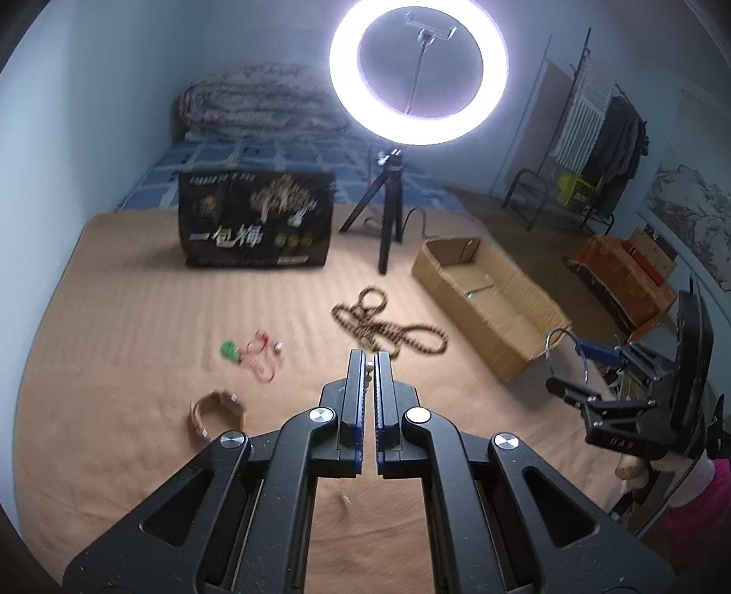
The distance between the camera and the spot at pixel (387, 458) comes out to 6.8 centimeters.
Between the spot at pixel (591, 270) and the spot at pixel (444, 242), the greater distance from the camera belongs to the spot at pixel (591, 270).
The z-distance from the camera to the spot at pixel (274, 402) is 28.1 centimeters.
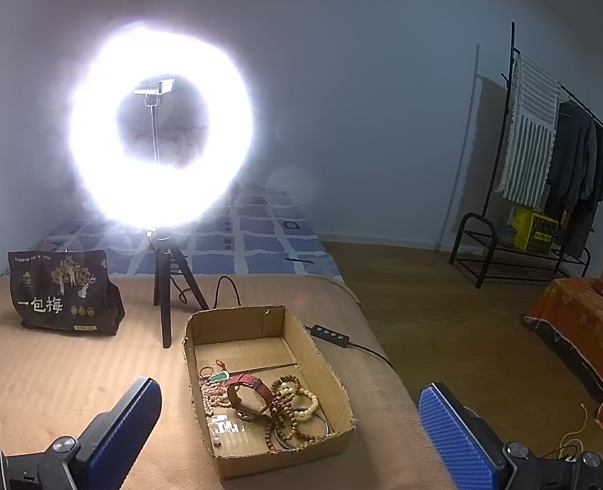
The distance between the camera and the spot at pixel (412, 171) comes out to 187.5 centimeters.
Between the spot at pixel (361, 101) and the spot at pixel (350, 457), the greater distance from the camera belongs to the spot at pixel (361, 101).
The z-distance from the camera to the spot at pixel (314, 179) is 177.2 centimeters.
